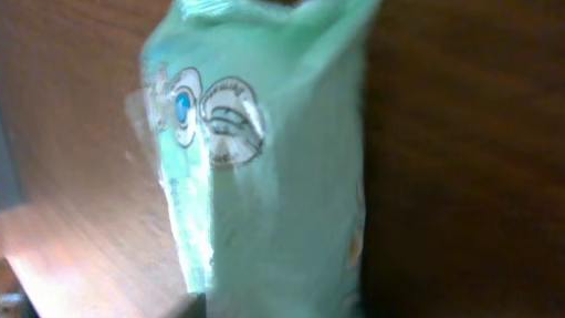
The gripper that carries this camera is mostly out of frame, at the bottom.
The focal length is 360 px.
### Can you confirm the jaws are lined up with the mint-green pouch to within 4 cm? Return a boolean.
False

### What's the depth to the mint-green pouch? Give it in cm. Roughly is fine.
8 cm.

